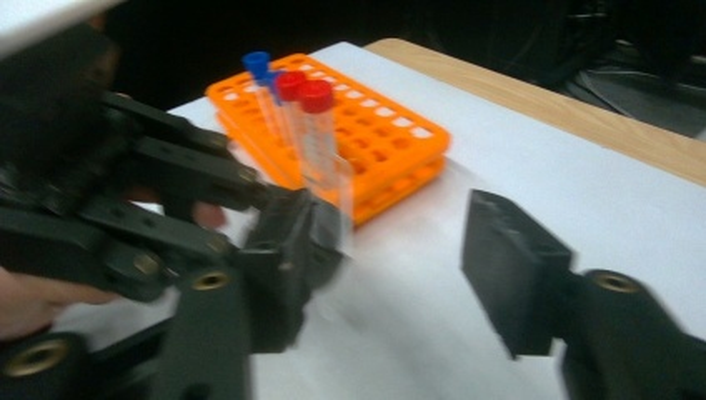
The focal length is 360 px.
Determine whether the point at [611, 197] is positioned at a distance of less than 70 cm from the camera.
Yes.
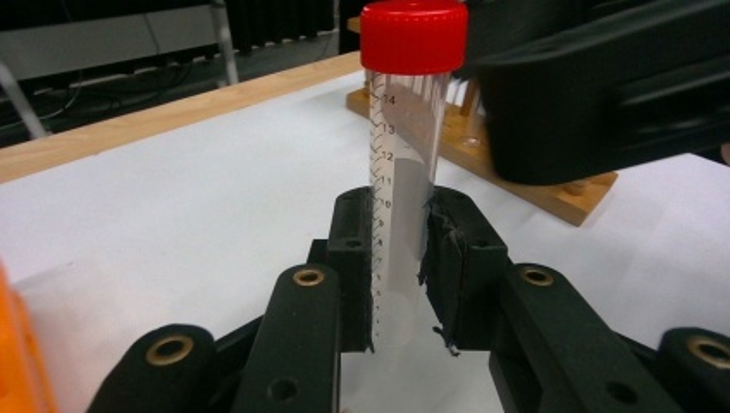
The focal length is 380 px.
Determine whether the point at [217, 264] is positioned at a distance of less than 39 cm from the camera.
Yes.
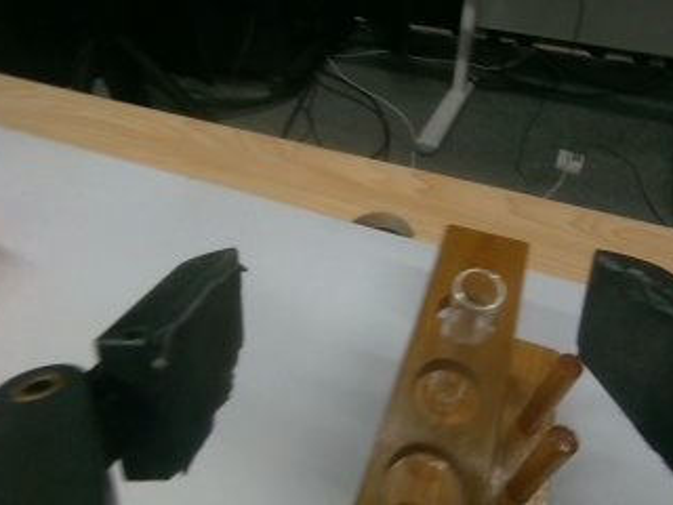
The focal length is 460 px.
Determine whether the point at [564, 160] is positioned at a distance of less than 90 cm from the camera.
No.
